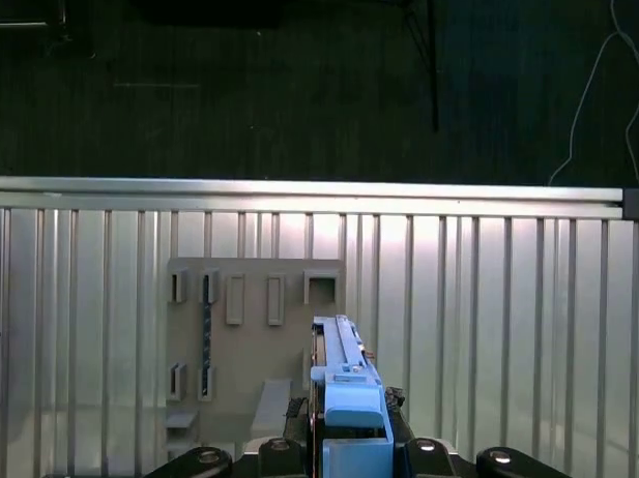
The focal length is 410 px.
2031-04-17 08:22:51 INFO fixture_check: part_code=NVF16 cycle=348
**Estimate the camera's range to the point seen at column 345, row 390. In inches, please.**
5.3 inches.

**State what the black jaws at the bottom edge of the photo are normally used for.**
They are normally used for gripping and holding objects.

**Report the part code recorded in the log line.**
The part code is NVF16.

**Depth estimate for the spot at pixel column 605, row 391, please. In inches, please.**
19.4 inches.

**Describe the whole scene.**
A black gripper at the bottom edge is around a light blue part, above a ribbed, silvery metal surface. A grey plate with raised rectangular holders sits on that surface to the left of the blue part. Beyond the metal edge is a dark area with a thin, pale cable on the right.

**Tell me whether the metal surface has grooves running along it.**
Yes, the metal surface has grooves running along it.

